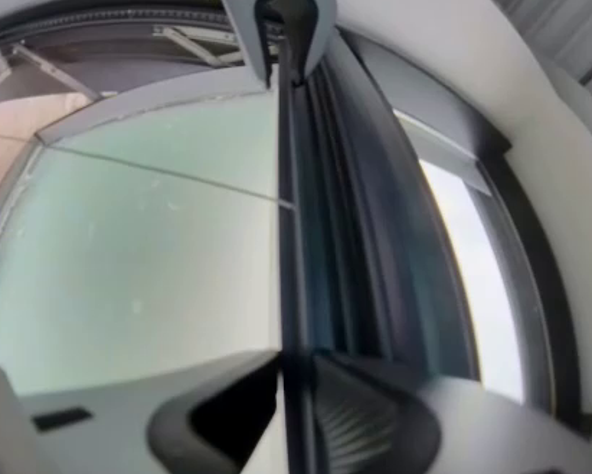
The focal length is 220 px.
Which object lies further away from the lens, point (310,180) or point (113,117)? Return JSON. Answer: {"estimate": "point (113,117)"}
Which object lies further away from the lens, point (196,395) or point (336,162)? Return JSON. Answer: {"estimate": "point (336,162)"}
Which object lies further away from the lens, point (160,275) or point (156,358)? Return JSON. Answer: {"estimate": "point (160,275)"}
